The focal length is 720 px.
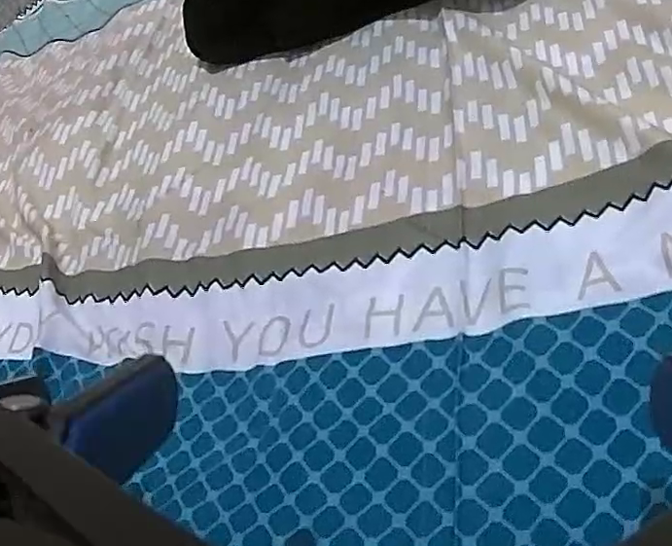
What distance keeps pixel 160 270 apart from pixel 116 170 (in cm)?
10.5

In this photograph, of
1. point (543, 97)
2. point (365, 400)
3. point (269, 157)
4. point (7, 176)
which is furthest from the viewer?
point (7, 176)

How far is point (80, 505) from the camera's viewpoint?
0.069 meters

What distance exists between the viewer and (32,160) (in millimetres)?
435

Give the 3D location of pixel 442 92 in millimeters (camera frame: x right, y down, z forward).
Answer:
(50, -85, 335)

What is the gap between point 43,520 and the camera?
2.79 inches

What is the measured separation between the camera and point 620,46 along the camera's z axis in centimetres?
29.6

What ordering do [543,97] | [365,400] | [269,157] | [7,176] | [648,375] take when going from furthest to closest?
[7,176] > [269,157] > [543,97] > [365,400] > [648,375]

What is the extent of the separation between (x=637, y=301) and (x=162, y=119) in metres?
0.301

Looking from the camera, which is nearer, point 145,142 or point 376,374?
point 376,374

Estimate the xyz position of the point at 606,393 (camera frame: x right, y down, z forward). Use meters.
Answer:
(0.082, 0.039, 0.212)

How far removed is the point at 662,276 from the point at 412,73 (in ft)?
0.591

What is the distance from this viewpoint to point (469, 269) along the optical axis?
26.8 centimetres

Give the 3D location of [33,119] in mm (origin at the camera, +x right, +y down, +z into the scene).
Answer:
(-220, -104, 484)

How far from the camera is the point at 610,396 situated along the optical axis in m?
0.211

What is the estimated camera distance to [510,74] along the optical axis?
1.037ft

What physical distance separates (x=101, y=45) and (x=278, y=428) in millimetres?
381

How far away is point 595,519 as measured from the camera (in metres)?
0.192

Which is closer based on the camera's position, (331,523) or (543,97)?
(331,523)

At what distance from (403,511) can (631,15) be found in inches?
9.49

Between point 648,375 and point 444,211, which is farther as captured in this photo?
point 444,211

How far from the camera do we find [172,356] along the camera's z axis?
31.1cm

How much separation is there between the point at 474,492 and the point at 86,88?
391 millimetres
